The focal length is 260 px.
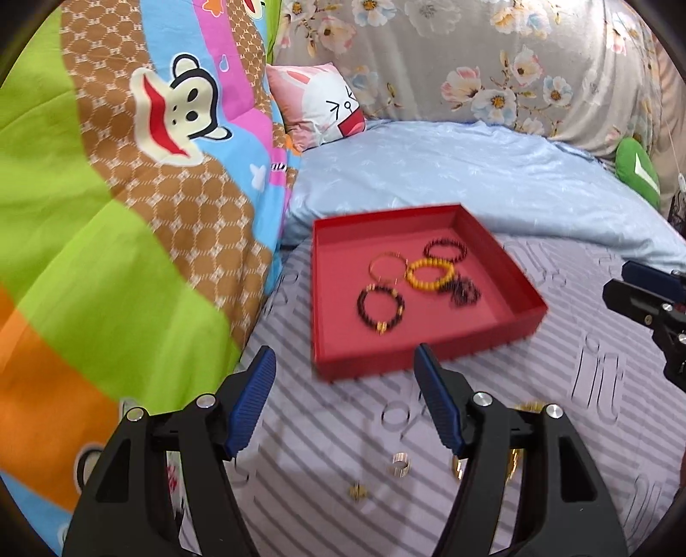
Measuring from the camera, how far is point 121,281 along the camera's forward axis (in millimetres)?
174

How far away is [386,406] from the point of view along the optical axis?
0.219 m

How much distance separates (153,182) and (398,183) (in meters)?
0.428

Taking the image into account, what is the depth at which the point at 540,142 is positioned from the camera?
0.762 m

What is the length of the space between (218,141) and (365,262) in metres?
0.286

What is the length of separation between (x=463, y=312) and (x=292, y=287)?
0.734 ft

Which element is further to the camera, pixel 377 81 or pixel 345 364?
pixel 377 81

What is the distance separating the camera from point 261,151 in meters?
0.400

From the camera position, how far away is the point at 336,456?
18.8 cm

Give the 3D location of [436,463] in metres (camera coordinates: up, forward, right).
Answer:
(-0.154, 0.171, 0.078)

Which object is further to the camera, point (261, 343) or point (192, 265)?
point (261, 343)

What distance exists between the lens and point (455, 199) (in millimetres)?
429

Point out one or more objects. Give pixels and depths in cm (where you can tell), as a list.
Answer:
- red tray [510, 274]: 27.9 cm
- thin gold bangle [388, 266]
- colourful cartoon quilt [107, 214]

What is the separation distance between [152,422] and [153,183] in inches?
10.21

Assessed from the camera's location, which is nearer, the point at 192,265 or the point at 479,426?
the point at 479,426

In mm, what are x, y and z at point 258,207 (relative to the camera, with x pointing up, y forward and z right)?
(108, 376, -127)

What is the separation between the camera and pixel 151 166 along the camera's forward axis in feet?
0.734

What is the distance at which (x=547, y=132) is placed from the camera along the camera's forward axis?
2.672ft
